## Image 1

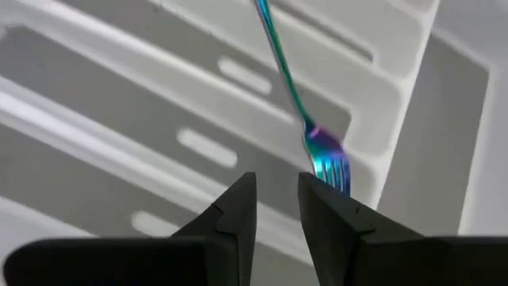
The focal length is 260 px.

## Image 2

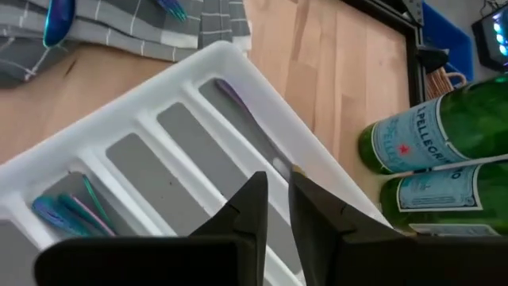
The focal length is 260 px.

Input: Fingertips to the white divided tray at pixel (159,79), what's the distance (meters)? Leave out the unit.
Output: 0.20
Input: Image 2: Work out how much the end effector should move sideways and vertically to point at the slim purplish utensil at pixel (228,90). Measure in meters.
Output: left 0.04, then up 0.00
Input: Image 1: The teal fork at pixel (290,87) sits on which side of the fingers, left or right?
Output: right
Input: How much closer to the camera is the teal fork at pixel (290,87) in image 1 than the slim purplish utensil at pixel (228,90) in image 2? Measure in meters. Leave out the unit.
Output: 0.12
